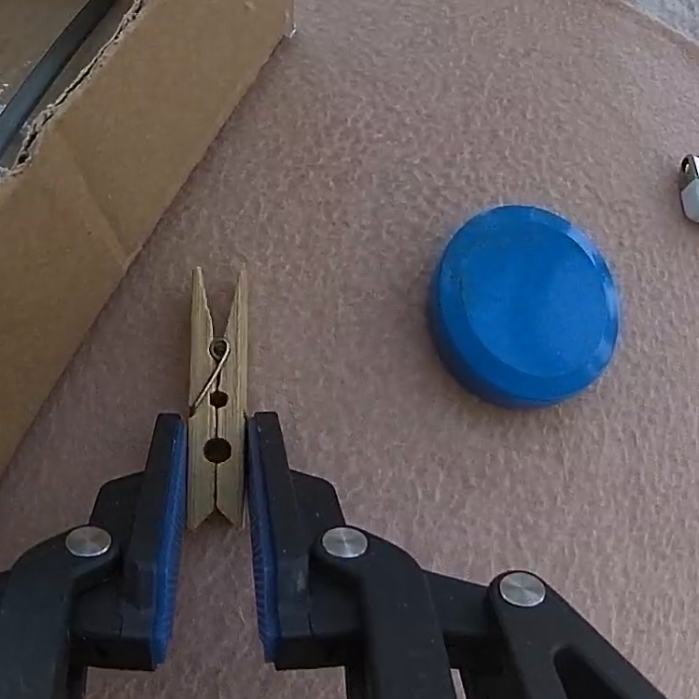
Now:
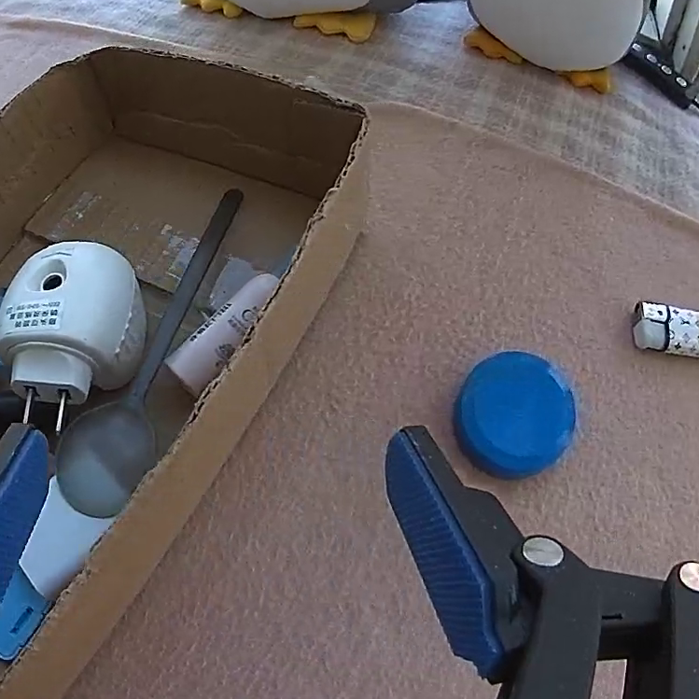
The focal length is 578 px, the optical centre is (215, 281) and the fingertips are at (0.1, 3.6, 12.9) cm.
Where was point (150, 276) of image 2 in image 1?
out of view
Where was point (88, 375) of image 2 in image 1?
out of view
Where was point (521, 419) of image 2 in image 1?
[534, 313]
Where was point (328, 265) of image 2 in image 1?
[214, 55]
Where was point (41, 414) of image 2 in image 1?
out of view
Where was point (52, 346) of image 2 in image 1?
out of view
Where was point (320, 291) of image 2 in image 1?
[209, 107]
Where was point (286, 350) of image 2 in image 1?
[148, 195]
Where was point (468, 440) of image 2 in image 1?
[452, 343]
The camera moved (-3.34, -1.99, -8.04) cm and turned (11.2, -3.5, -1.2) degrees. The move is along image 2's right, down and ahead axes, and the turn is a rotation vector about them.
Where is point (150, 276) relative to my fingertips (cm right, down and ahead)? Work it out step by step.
Match in image 1: out of view, so can't triangulate
Depth by eye ≈ 26.0 cm
Right of the camera = (x − centre x) × depth / focal length = (150 − 215) × 26.0 / 578 = -2.9 cm
Down from the camera = (y − centre y) × depth / focal length = (276 − 281) × 26.0 / 578 = -0.2 cm
From the fingertips = (right, down, depth) − fingertips = (-2.9, -0.2, 26.0) − (0.1, 3.6, 12.9) = (-3.0, -3.8, 13.1) cm
Is that point where the fingertips would close? no
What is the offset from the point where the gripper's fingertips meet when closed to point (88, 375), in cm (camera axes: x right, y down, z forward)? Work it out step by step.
Match in image 1: out of view, so can't triangulate
Depth by eye ≈ 20.1 cm
Right of the camera ≈ -4.6 cm
Down from the camera ≈ 3.3 cm
From the fingertips = (right, down, depth) − fingertips = (-4.6, 3.3, 20.1) − (0.1, 3.6, 12.9) = (-4.7, -0.3, 7.2) cm
Is that point where the fingertips would close? no
